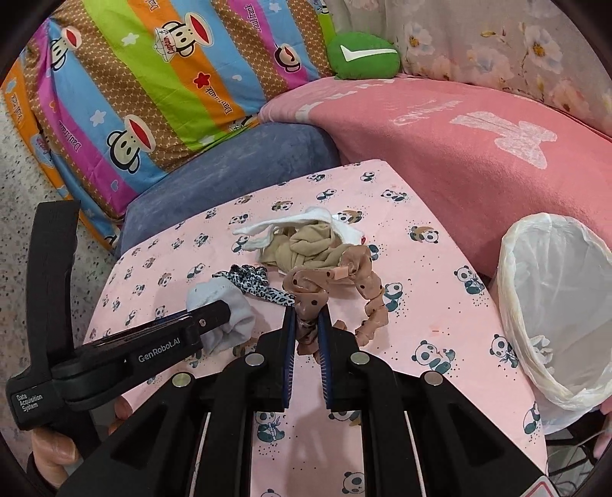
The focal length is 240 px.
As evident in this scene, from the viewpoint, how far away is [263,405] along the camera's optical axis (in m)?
0.066

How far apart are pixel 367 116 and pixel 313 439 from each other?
0.574 meters

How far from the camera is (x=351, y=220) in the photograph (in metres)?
0.297

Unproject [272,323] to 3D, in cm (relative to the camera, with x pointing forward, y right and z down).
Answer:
(22.7, -3.4, 6.5)

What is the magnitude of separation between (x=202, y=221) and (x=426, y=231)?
380mm

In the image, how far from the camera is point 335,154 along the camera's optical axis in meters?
0.696

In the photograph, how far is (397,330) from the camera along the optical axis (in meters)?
0.186

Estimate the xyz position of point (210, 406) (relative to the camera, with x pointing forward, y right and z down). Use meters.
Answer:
(0.064, -0.033, 0.050)

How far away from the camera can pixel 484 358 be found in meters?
0.140

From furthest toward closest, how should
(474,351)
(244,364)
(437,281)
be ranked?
(437,281), (474,351), (244,364)

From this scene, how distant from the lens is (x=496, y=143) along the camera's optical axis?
259 millimetres

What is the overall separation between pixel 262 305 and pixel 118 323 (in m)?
0.290

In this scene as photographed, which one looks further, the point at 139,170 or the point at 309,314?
the point at 139,170

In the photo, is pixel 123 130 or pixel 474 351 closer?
pixel 474 351

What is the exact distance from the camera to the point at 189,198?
548mm

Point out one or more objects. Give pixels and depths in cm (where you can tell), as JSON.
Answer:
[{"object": "lined bin", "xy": [513, 306]}, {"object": "spotted tan scrunchie", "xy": [306, 302], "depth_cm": 12.0}]

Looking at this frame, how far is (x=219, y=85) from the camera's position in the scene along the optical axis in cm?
68.0

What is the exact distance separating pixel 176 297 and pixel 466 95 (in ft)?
2.858
